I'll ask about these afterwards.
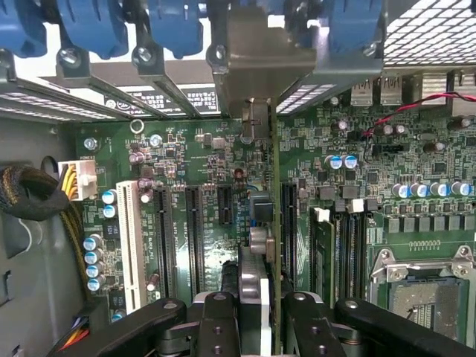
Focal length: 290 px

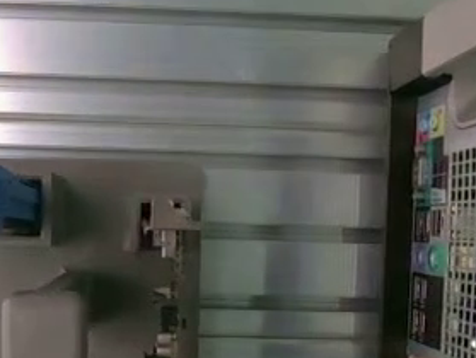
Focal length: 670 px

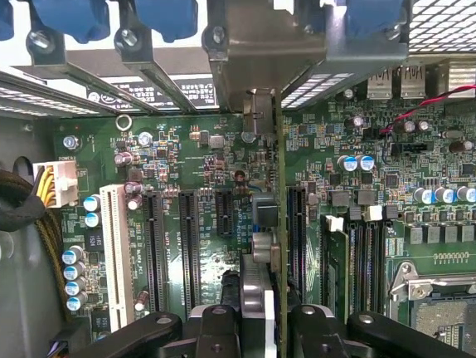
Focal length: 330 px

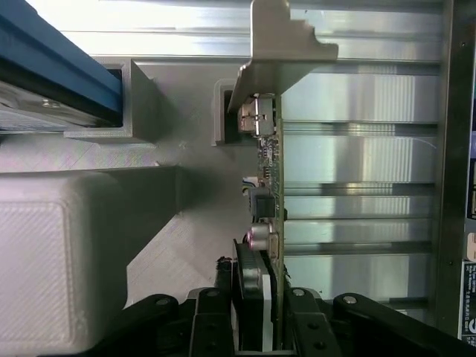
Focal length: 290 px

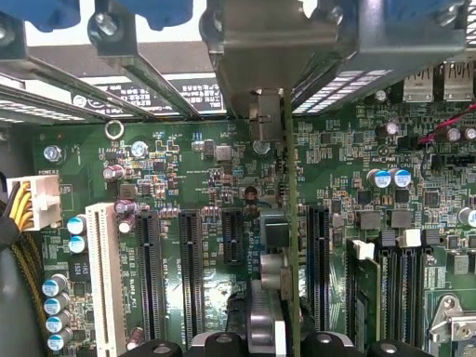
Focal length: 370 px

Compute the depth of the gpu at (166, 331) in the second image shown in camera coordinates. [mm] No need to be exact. 304
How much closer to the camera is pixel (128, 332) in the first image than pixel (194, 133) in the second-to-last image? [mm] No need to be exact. 100
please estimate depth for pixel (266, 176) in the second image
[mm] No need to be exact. 388
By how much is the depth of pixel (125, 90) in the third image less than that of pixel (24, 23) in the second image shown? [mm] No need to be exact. 257
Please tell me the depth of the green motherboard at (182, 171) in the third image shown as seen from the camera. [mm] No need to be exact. 186
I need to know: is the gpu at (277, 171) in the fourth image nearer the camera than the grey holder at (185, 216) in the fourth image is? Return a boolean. true
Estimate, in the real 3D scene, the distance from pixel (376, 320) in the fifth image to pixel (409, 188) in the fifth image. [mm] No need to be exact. 65
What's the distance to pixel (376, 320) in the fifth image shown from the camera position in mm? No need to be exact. 158
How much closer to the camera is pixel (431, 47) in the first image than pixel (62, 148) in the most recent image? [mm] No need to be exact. 53
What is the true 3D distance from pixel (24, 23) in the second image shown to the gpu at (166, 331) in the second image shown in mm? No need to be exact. 192
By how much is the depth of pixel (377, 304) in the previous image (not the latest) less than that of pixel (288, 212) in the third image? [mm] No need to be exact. 88
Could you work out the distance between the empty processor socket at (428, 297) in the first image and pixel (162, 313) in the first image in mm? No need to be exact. 195
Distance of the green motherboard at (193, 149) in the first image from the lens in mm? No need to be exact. 189
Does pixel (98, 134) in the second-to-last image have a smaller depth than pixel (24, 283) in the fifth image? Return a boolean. true
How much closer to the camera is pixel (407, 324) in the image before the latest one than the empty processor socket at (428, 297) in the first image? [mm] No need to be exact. 115
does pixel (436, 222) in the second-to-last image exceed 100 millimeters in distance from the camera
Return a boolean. true
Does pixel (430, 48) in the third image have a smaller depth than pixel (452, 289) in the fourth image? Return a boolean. true
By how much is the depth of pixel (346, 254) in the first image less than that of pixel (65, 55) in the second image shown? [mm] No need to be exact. 179
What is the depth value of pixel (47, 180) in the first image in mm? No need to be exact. 155
